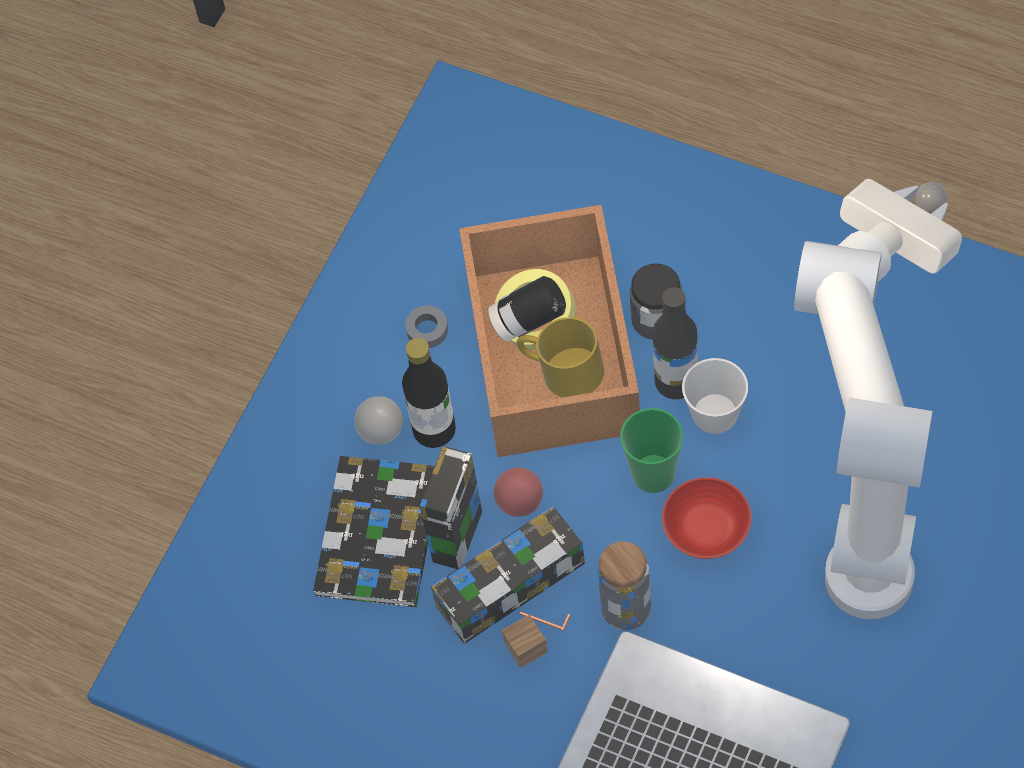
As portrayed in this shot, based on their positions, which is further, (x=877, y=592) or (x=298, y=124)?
(x=298, y=124)

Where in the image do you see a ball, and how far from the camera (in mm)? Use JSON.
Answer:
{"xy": [931, 196], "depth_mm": 3385}

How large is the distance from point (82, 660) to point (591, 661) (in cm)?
110.0

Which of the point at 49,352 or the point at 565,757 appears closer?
the point at 565,757

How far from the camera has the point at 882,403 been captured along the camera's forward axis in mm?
2996

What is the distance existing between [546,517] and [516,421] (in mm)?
138

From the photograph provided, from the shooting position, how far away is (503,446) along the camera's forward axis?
3553 millimetres

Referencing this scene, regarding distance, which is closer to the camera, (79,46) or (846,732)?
(846,732)

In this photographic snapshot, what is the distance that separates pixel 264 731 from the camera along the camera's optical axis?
3414 millimetres

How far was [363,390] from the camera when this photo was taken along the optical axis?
3643 millimetres

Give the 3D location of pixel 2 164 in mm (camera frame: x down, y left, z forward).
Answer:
(-391, 909, 4649)

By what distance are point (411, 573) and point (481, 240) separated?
1.589 feet

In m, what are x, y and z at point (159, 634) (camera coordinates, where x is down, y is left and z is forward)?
(0.335, 0.472, 3.489)

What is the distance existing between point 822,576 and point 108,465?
1.407 m

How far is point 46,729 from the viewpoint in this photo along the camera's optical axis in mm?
4134

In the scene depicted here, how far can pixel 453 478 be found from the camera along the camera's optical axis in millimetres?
3369

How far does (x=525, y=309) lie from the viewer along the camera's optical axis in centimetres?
356.4

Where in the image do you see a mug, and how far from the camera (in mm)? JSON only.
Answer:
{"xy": [567, 356], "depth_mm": 3605}

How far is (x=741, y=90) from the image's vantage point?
4.614 meters
